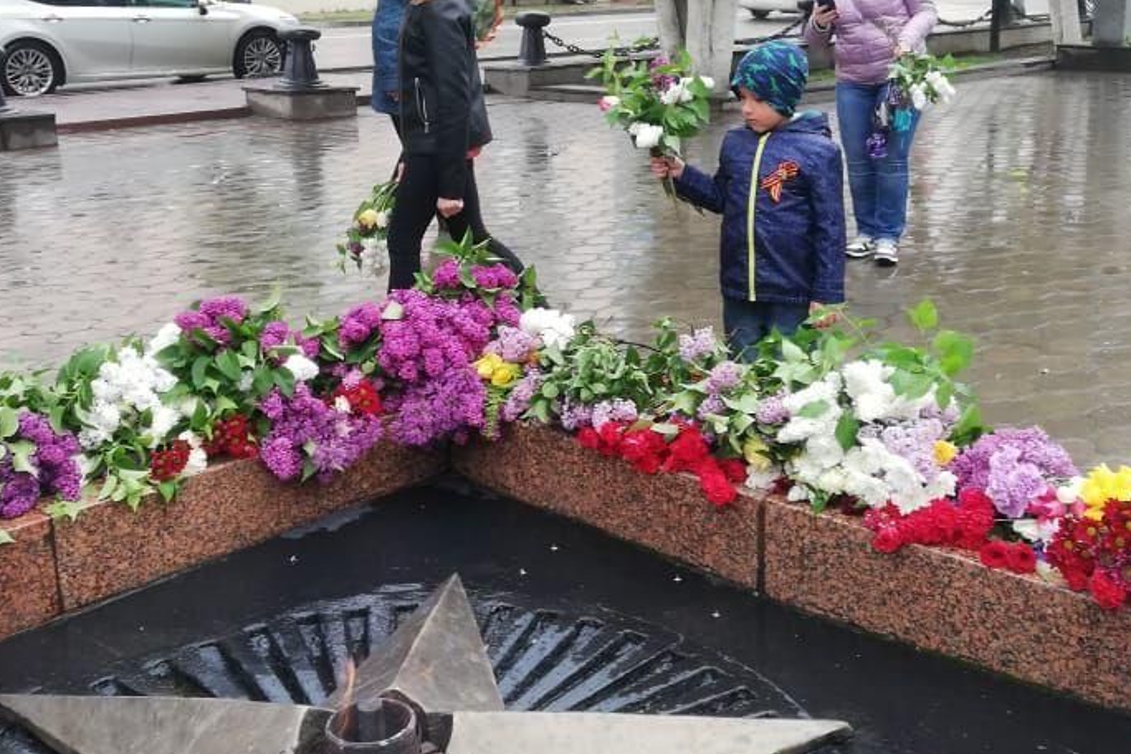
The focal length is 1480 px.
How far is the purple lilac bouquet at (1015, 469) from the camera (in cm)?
347.3
